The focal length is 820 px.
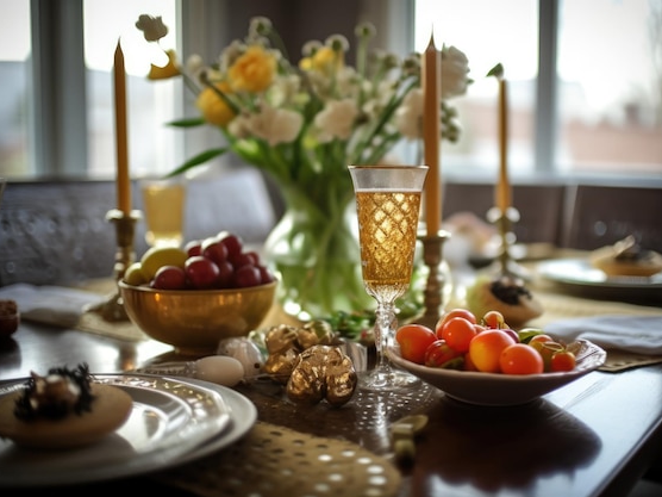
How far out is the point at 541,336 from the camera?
961 millimetres

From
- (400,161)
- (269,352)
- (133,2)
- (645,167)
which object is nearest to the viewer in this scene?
(269,352)

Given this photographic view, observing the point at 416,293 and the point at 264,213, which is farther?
the point at 264,213

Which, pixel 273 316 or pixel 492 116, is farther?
pixel 492 116

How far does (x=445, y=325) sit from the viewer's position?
0.95 m

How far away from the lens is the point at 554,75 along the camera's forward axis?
4.26 meters

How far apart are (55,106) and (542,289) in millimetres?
2221

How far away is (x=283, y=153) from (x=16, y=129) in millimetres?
2031

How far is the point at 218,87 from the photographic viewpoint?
1.50 m

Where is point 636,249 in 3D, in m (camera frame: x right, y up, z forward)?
(0.69, 0.00, 1.84)

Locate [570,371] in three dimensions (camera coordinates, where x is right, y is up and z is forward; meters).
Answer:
(0.26, -0.13, 0.89)

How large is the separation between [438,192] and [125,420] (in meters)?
0.69

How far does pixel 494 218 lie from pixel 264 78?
636 millimetres

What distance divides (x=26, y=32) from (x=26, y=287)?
67.0 inches

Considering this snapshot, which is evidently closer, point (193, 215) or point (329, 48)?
point (329, 48)

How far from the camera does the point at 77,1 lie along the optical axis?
10.4ft

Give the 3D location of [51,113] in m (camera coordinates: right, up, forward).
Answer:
(-1.10, 0.53, 3.25)

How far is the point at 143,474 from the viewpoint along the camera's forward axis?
681 millimetres

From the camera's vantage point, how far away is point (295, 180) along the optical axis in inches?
59.2

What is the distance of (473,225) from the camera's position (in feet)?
7.40

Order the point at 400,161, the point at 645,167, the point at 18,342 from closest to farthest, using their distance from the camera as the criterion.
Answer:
the point at 18,342 < the point at 400,161 < the point at 645,167

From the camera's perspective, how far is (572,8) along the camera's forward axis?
14.1 ft

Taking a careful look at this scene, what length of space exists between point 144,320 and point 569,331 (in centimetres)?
66
